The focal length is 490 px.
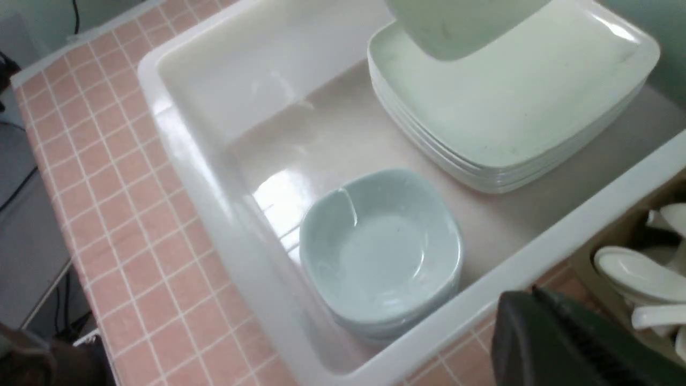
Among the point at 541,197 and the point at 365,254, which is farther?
the point at 541,197

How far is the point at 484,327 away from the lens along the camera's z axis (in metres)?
0.453

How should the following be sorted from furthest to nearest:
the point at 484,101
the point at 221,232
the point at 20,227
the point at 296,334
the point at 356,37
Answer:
the point at 20,227, the point at 356,37, the point at 484,101, the point at 221,232, the point at 296,334

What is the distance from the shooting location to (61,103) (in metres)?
0.683

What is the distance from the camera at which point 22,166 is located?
0.799 m

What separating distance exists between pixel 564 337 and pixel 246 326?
0.443m

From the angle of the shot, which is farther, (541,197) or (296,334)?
(541,197)

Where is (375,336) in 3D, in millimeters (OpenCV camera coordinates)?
(18, 105, 378)

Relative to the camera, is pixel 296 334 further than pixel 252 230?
No

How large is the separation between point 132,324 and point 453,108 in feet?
1.325

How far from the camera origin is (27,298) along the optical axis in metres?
0.689

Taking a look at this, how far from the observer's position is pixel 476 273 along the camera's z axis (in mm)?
474

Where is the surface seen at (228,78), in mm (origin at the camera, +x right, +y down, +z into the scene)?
(-136, -134, 531)

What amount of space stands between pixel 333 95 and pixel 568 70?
0.268m

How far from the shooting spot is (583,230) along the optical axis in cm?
34.0

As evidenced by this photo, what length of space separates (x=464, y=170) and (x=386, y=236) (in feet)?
0.376

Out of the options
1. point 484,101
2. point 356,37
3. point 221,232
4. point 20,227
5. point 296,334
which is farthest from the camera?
point 20,227

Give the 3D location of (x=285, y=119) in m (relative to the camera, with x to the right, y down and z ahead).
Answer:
(-0.083, -0.102, 0.602)

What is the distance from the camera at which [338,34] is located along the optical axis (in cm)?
57.2

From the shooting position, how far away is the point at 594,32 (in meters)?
0.495

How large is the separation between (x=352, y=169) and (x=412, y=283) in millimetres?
203

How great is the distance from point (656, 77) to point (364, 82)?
0.323 meters

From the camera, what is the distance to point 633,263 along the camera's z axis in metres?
0.373
